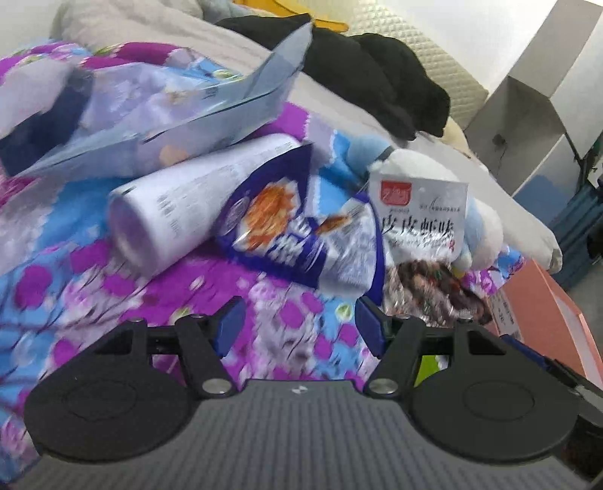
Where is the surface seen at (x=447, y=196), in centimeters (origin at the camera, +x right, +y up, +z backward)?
(15.9, 4.4, -27.5)

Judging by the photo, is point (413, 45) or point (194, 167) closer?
point (194, 167)

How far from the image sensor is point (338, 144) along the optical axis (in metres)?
0.362

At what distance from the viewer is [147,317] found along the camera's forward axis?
14.0 centimetres

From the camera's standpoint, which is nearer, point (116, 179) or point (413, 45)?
point (116, 179)

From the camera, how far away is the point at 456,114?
5.305 ft

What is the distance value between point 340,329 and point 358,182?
0.204 metres

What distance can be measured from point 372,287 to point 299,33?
0.753 ft

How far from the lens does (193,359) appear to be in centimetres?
6.9

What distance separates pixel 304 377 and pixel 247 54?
1.555ft

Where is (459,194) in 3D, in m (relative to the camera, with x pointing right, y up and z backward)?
(0.174, 0.046, -0.273)

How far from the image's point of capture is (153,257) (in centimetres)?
14.1

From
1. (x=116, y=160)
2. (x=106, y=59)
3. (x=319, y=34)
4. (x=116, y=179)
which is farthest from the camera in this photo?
(x=319, y=34)

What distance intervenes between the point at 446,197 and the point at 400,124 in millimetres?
344

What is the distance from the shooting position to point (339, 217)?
0.839 feet

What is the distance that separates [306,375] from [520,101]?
7.919 ft

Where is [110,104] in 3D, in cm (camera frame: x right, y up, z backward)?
(-15.6, 10.9, -17.3)

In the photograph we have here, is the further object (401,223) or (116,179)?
(401,223)

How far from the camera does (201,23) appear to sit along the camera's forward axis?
396 millimetres

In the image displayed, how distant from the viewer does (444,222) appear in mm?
285

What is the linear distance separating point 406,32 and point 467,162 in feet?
3.660

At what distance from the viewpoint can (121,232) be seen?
0.486ft

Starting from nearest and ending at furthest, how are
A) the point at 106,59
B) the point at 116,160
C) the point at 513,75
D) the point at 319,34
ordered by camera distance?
the point at 116,160, the point at 106,59, the point at 319,34, the point at 513,75
